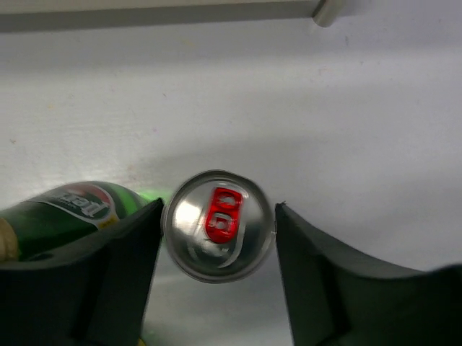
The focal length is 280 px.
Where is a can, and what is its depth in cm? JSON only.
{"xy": [219, 223], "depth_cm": 12.8}
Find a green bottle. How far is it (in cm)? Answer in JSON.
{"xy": [61, 215], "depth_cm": 11.2}
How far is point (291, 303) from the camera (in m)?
0.111
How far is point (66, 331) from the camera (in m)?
0.067
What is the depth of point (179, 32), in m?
0.280
